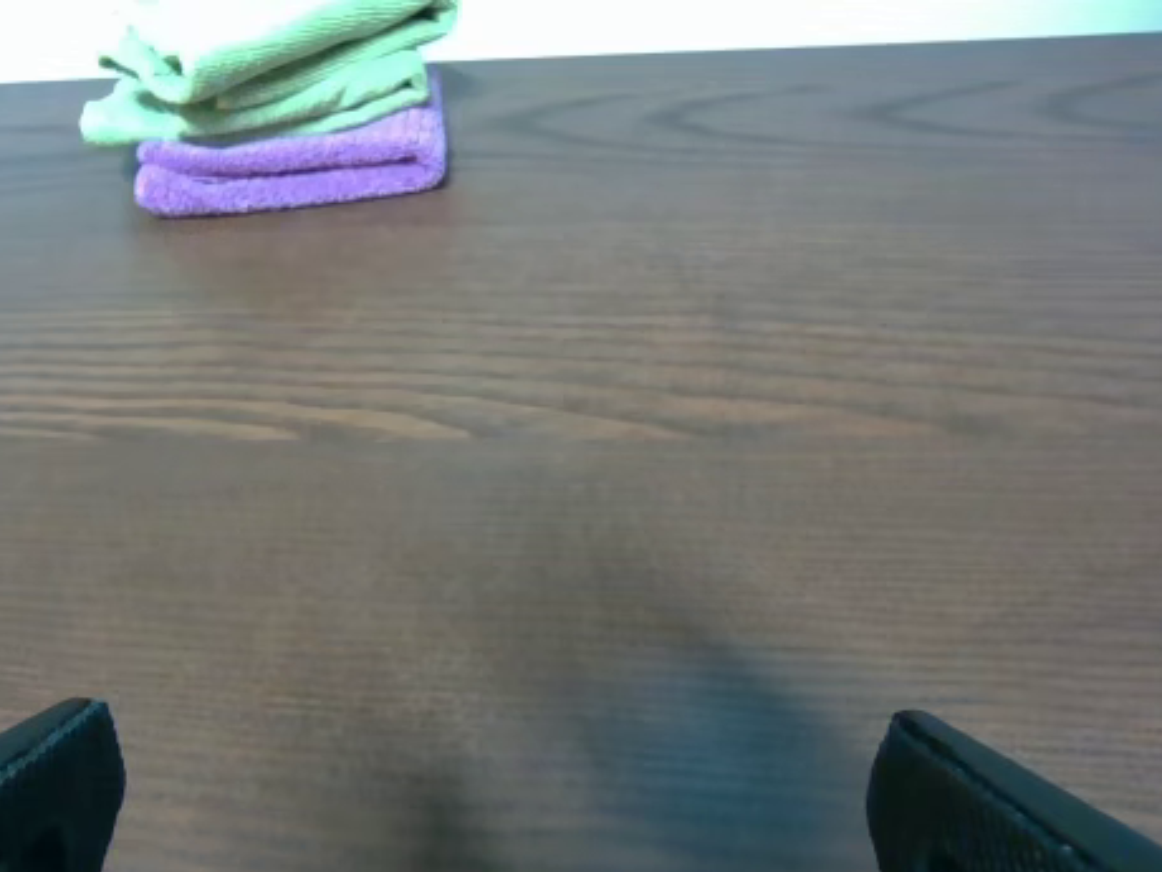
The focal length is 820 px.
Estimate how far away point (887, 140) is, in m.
0.421
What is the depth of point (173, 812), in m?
0.201
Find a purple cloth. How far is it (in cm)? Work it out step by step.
Location: (385, 160)
Edges: (137, 201), (442, 128)
Span in the image = sqrt((442 - 137)^2 + (201 - 128)^2) = 314 px
Real span: about 15.4 cm
Depth = focal length * real span / span in the image = 820 * 15.4 / 314 = 40.2 cm
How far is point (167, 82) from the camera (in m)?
0.377
